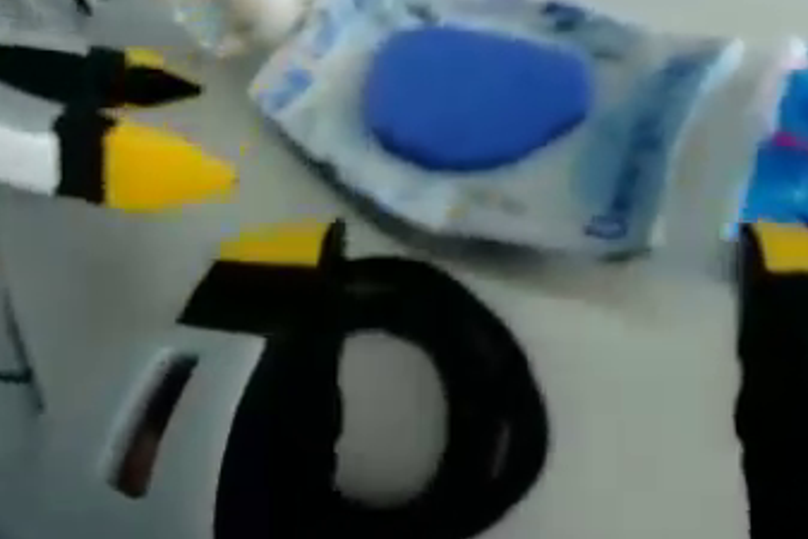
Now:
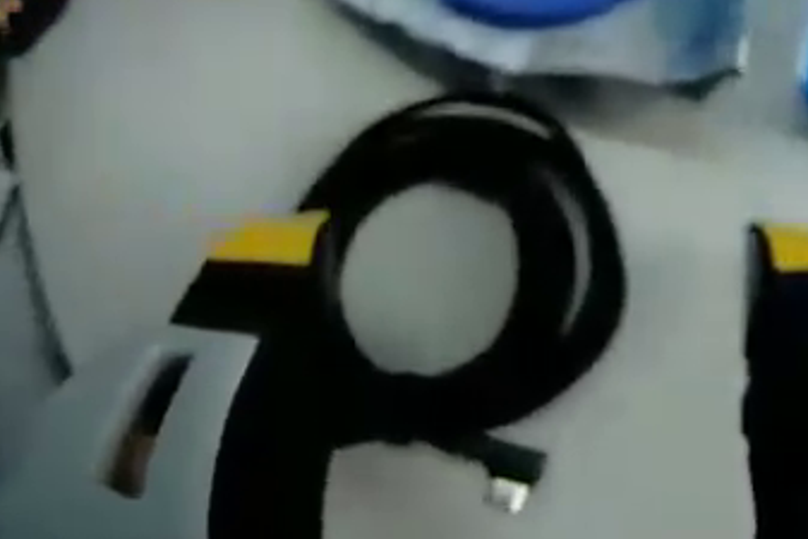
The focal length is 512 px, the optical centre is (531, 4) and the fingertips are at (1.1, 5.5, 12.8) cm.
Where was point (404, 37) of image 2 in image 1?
[335, 178]
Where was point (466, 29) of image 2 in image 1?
[391, 173]
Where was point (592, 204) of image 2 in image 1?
[513, 377]
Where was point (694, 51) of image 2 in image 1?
[612, 220]
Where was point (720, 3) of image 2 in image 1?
[642, 160]
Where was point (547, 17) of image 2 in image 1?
[472, 161]
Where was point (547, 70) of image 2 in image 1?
[467, 232]
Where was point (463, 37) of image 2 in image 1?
[388, 183]
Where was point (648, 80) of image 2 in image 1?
[566, 248]
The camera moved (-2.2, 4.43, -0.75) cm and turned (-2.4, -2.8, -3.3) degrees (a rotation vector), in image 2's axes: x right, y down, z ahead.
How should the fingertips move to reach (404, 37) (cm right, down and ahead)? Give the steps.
In image 1: (335, 178)
Lens distortion: too large to triangulate
Depth ≈ 22.2 cm
Right of the camera ≈ -5.7 cm
Down from the camera ≈ 1.5 cm
From the fingertips = (right, down, depth) - fingertips = (-5.7, 1.5, 22.2) - (1.1, 5.5, 12.8) = (-6.8, -4.0, 9.4) cm
If I closed now, would that point be between the fingertips? no
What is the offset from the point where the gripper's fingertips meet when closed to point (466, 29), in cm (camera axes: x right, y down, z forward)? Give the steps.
In image 1: (391, 173)
Lens distortion: too large to triangulate
Depth ≈ 19.8 cm
Right of the camera = (x - centre x) × depth / focal length = (466 - 531) × 19.8 / 512 = -2.5 cm
Down from the camera = (y - centre y) × depth / focal length = (29 - 4) × 19.8 / 512 = 1.0 cm
From the fingertips = (right, down, depth) - fingertips = (-2.5, 1.0, 19.8) - (1.1, 5.5, 12.8) = (-3.6, -4.5, 7.0) cm
If I closed now, would that point be between the fingertips? no
